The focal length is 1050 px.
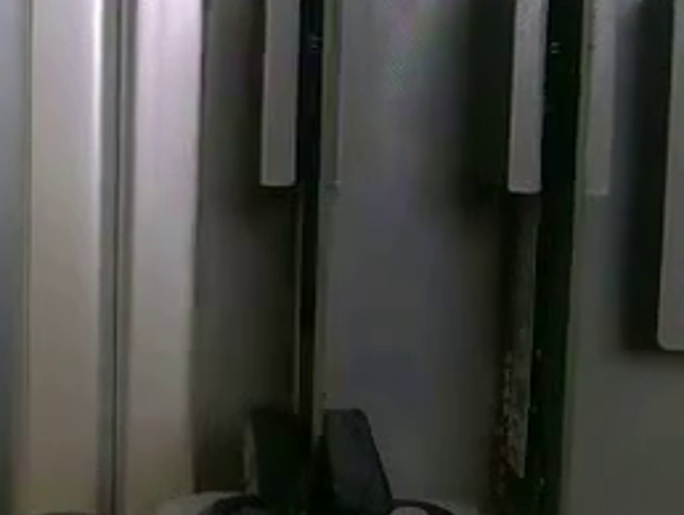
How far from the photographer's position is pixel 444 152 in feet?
0.58

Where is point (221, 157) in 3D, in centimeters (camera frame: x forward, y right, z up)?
(17.6, -2.1, 1.7)

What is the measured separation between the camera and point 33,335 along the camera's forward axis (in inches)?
7.13

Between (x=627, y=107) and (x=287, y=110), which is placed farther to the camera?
(x=627, y=107)

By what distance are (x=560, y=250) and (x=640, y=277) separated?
2.8 centimetres

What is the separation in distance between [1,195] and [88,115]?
0.83 inches

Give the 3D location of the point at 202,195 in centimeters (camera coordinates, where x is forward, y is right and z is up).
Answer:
(17.7, -2.4, 1.1)

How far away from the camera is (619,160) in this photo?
180mm

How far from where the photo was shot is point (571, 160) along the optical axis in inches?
6.14

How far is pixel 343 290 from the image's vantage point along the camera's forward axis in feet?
0.59

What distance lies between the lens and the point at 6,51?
176 millimetres

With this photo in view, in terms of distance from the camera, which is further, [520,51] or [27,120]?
[27,120]

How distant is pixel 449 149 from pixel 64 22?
7.0 centimetres

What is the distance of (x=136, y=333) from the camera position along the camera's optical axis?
0.18 meters

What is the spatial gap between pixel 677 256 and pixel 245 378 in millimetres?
73

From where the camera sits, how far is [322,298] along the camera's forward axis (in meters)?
0.17
